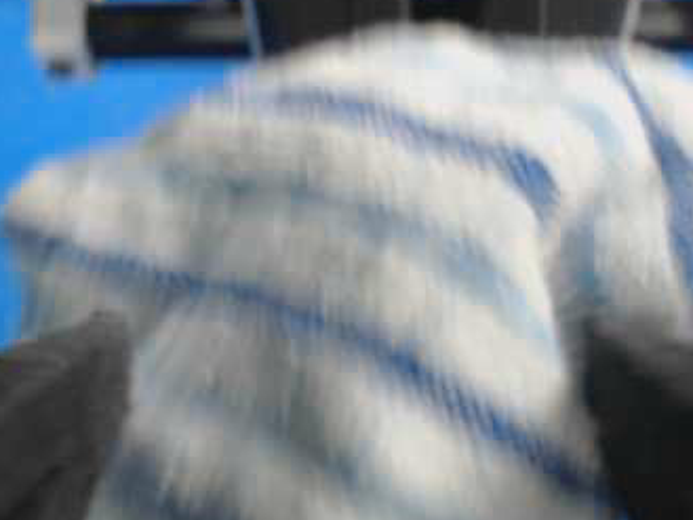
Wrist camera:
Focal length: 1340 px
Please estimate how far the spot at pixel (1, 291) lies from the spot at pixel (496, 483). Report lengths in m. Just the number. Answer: 0.377
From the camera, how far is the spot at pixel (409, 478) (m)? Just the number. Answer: 0.146
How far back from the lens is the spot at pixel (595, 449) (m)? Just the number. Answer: 0.156
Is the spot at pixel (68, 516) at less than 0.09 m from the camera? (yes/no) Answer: no
